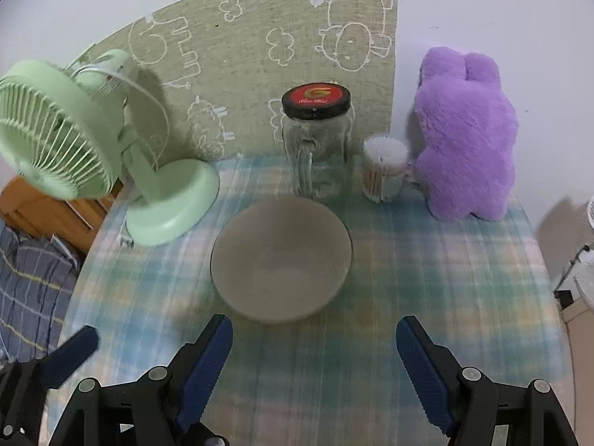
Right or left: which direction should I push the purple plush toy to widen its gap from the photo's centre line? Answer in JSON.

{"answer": "right"}

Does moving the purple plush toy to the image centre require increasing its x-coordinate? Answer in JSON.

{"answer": "no"}

